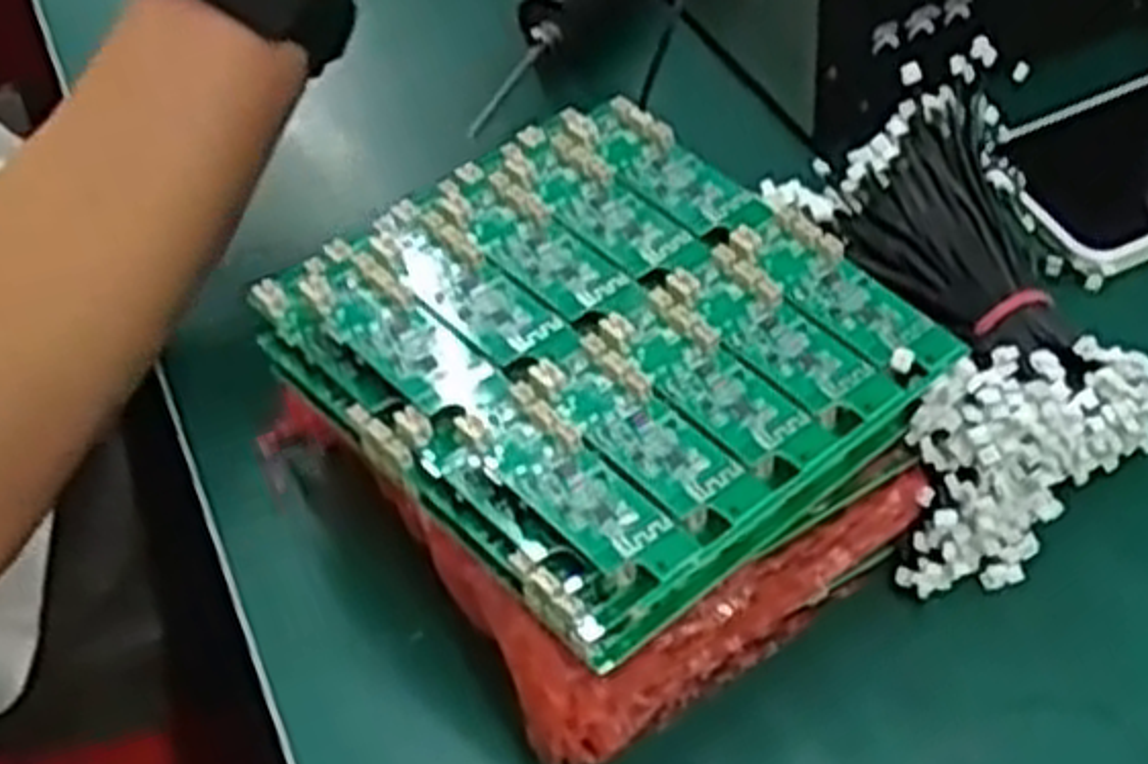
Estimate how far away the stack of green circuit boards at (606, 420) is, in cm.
40.3
